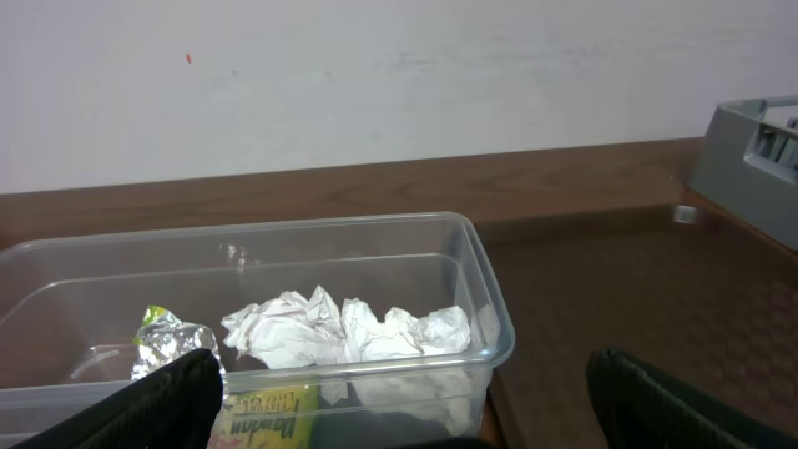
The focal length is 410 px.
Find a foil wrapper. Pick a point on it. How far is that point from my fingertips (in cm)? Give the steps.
Where the fingertips would meet: at (397, 368), depth ≈ 9.5 cm
Foil wrapper: at (170, 337), depth ≈ 27.5 cm
Ahead = object depth − fingertip depth = 27.5 − 9.5 = 18.0 cm
Right of the fingertips ≈ -15.8 cm
Down from the fingertips ≈ 4.3 cm
Total distance = √(ahead² + right² + down²) = √(18.0² + (-15.8)² + 4.3²) = 24.3 cm
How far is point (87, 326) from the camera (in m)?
0.306
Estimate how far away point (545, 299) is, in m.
0.347
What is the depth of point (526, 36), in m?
0.545
